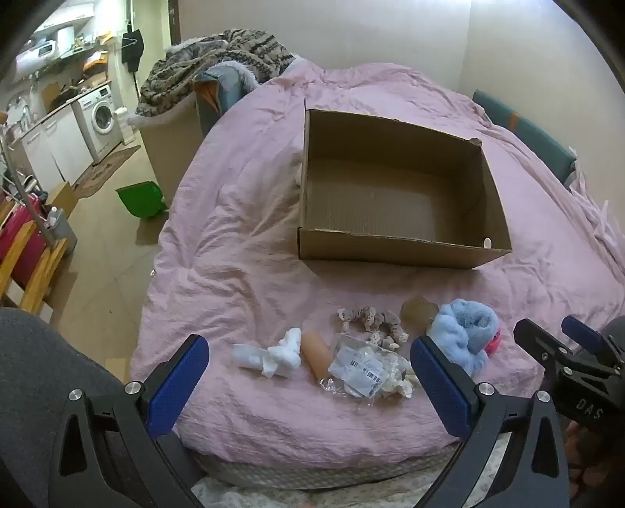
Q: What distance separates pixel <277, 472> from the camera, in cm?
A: 15.5
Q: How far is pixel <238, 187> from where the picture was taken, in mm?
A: 385
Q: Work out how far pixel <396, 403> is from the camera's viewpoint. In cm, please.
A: 18.6
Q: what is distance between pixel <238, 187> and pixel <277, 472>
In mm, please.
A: 403
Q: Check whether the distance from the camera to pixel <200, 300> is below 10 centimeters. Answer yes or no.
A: No.
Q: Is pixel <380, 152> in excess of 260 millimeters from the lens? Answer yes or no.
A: Yes.
